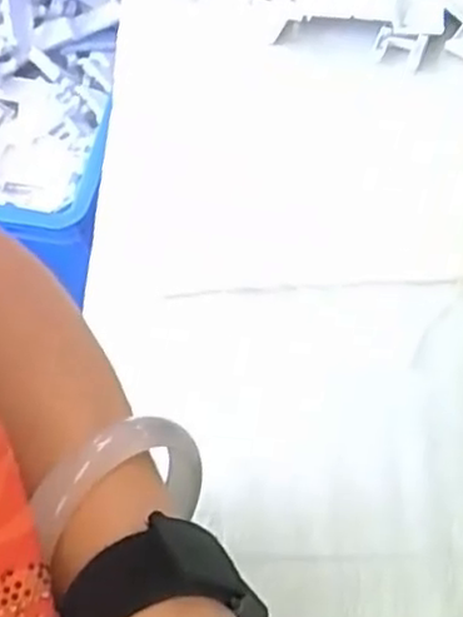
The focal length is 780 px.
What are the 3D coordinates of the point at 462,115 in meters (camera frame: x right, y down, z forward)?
(0.176, -0.147, 0.583)

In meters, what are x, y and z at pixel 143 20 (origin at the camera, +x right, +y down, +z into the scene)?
(-0.076, -0.251, 0.682)

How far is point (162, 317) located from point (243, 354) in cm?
6.3

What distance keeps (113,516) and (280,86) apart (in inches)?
18.08

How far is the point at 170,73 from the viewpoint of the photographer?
65.9cm

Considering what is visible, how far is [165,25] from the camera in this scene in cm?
67.4

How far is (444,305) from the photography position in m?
0.53

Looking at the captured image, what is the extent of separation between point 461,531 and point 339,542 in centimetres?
7.4

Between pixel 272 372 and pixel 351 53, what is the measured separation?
275 millimetres

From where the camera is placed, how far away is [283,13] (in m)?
0.64

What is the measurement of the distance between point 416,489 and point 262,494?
0.10 metres

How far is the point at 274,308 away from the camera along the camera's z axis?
21.00 inches

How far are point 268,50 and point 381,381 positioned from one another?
29.8 centimetres

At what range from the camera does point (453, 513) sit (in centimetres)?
47.4

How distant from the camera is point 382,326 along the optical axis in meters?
0.53

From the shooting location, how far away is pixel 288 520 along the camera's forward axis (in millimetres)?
484

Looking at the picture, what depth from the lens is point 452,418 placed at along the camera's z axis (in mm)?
498

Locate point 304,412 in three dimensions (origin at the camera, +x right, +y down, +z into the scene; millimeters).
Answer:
(49, 68, 513)
